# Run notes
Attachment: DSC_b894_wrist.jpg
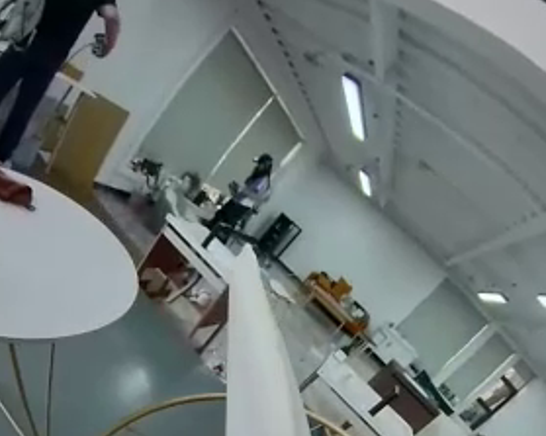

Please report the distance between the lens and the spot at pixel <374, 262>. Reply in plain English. The depth at the spot at pixel <374, 262> is 5.14 m.
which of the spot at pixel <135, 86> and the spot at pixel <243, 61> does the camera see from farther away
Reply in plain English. Of the pair the spot at pixel <135, 86> and the spot at pixel <243, 61>, the one farther out is the spot at pixel <243, 61>.
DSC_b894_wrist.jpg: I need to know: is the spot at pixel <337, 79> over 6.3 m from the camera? No
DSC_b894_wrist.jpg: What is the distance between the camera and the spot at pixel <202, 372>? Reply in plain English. Seen from the camera, the spot at pixel <202, 372> lies at a depth of 1.42 m.
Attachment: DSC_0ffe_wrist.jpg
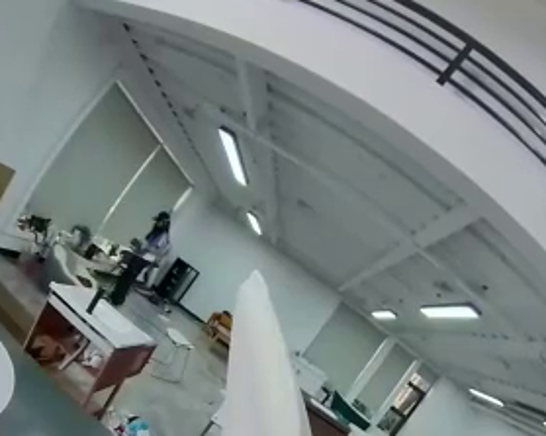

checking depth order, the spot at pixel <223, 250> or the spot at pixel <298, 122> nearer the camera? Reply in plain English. The spot at pixel <223, 250> and the spot at pixel <298, 122> differ in depth, and the closer of them is the spot at pixel <298, 122>.
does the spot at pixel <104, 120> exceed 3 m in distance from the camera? Yes
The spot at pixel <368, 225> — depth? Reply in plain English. From the viewpoint of this photo, the spot at pixel <368, 225> is 3.63 m away.
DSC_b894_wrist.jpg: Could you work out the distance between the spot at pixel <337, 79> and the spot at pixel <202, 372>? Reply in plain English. The distance separating the spot at pixel <337, 79> and the spot at pixel <202, 372> is roughly 3.89 m.
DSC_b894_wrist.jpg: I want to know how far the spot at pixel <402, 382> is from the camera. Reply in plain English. The z-distance from the camera to the spot at pixel <402, 382> is 2.68 m.
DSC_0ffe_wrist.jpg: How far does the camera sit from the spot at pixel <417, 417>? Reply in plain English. The depth of the spot at pixel <417, 417> is 4.10 m.
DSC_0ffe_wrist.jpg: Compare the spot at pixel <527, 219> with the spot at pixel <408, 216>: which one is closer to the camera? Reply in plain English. Of the two, the spot at pixel <527, 219> and the spot at pixel <408, 216>, the one nearest the camera is the spot at pixel <527, 219>.
